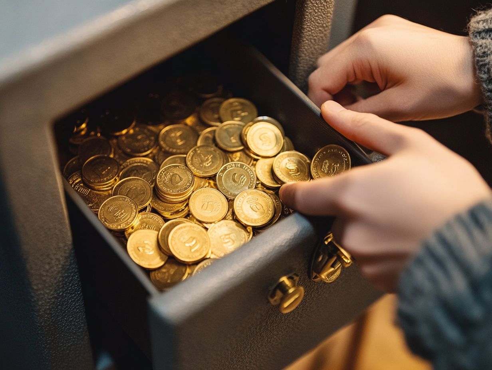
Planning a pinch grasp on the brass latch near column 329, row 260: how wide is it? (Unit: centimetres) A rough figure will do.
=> 2
